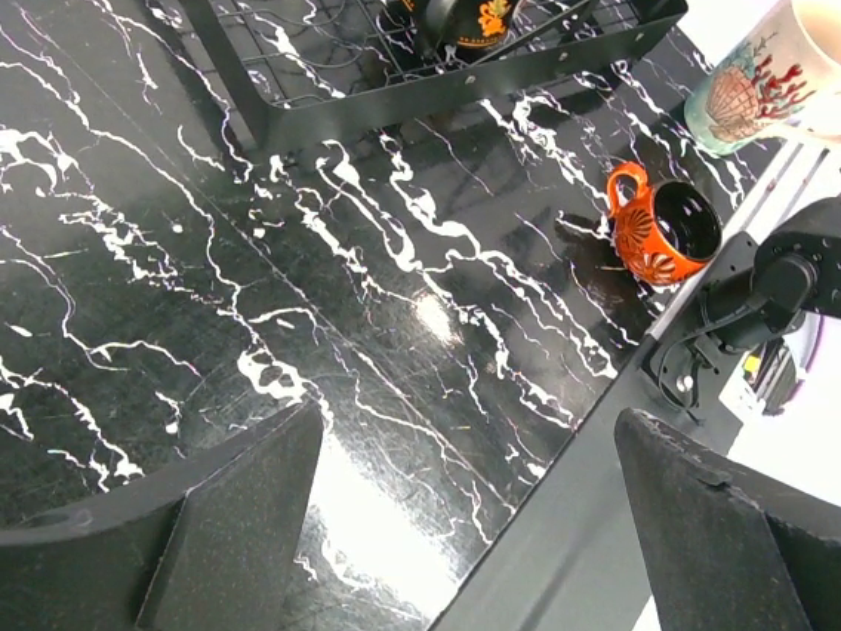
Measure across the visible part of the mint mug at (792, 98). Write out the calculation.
Real size ≈ 13.3 cm
Edge pixels: (737, 46), (839, 143)
Apparent size = √((839 − 737)² + (143 − 46)²) = 141 px
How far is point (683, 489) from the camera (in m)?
0.105
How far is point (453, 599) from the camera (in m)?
0.370
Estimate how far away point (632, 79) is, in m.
0.569
